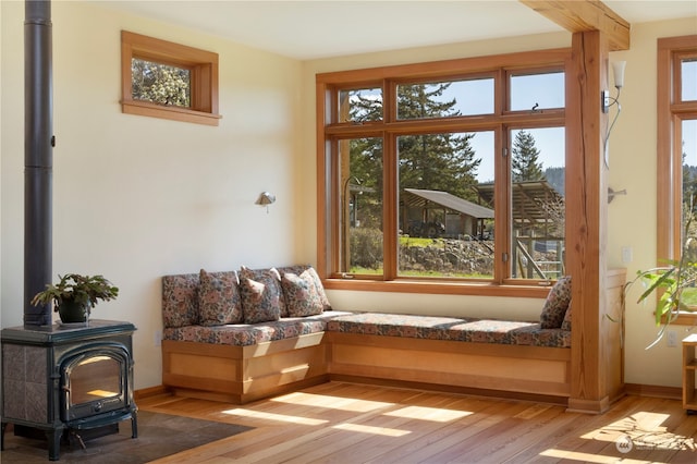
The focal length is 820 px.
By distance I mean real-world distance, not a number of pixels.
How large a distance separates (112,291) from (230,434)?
109cm

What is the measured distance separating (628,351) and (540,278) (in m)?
0.85

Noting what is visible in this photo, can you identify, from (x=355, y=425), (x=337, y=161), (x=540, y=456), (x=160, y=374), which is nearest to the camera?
(x=540, y=456)

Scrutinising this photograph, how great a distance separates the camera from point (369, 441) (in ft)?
15.5

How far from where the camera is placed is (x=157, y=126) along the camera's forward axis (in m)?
6.04

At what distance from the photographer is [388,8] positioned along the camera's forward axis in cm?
568

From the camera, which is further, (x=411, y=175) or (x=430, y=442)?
(x=411, y=175)

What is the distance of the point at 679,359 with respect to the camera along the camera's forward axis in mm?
5891

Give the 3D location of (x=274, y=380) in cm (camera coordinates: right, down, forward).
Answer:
(-53, 108, 599)

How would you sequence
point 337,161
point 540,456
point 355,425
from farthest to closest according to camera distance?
point 337,161 > point 355,425 > point 540,456

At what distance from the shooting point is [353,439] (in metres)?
4.76

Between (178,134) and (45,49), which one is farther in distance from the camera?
(178,134)

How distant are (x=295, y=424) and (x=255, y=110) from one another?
289cm

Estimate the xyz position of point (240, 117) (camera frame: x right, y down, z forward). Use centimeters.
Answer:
(-89, -95, 679)

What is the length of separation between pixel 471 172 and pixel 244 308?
2.16 m

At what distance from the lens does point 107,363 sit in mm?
4656

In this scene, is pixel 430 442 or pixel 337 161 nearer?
pixel 430 442

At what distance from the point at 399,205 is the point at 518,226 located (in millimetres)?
1096

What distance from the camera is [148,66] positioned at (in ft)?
20.0

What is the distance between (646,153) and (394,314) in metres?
2.39

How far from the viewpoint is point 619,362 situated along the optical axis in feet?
19.5

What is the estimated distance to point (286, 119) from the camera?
24.0 feet

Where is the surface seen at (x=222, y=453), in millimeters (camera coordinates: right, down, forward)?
(-681, 1200, 4461)
